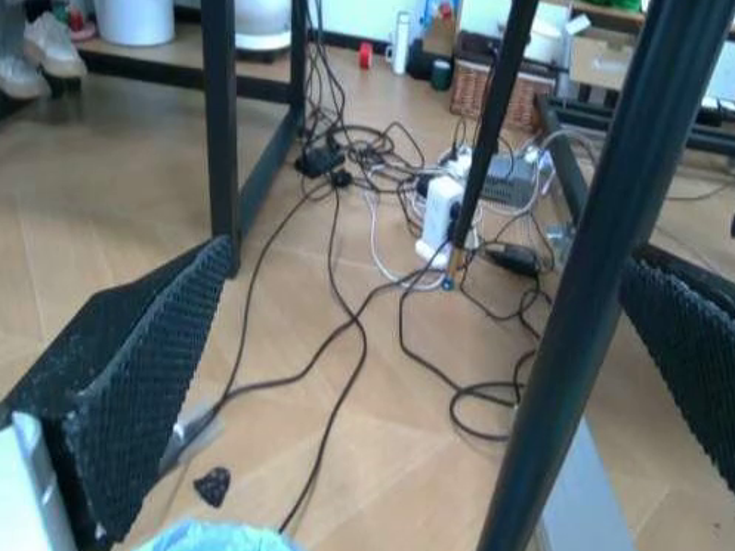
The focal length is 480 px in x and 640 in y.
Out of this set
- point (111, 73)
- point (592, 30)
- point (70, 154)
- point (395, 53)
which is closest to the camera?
point (70, 154)

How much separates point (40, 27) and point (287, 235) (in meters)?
0.821

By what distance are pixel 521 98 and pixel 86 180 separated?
158.3 cm

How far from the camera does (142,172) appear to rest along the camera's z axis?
1439 mm

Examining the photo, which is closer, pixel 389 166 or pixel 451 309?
pixel 451 309

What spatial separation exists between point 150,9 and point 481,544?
7.698 ft

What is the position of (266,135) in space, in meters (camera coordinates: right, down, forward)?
(-0.353, -0.376, 1.714)

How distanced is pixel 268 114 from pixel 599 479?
149.7cm

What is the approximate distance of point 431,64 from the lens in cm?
230.8

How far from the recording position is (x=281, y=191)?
1.444 metres

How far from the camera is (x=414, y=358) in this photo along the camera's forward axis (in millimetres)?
1015

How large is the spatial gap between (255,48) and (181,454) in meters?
1.738

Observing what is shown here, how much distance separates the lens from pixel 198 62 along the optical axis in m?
2.194

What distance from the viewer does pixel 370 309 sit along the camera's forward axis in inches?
43.57

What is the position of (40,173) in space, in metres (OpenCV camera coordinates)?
(-0.918, -0.217, 1.380)

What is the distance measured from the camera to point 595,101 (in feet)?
6.673

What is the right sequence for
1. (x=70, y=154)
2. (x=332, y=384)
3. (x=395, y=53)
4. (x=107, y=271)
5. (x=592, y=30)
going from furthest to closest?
(x=395, y=53) > (x=592, y=30) > (x=70, y=154) > (x=107, y=271) > (x=332, y=384)

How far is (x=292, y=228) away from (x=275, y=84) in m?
0.549

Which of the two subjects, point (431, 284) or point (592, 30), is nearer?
point (431, 284)

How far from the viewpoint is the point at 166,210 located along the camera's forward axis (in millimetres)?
1316

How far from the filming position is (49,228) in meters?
1.208

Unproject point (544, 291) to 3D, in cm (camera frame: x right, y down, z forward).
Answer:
(46.3, 3.2, 122.5)

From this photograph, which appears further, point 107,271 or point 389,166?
point 389,166
